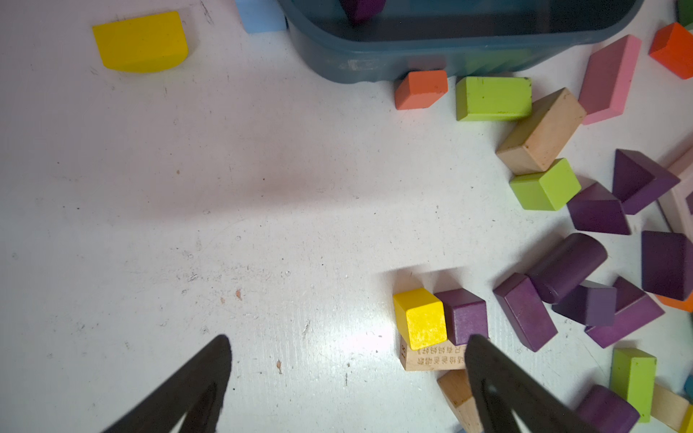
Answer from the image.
Which direction, right or left, gets the purple cylinder at (569,263) over to the purple cube at (463,305)?
left
I need the yellow cube at (419,313) at the purple cylinder at (569,263). Do I move it left or right in the picture?
right
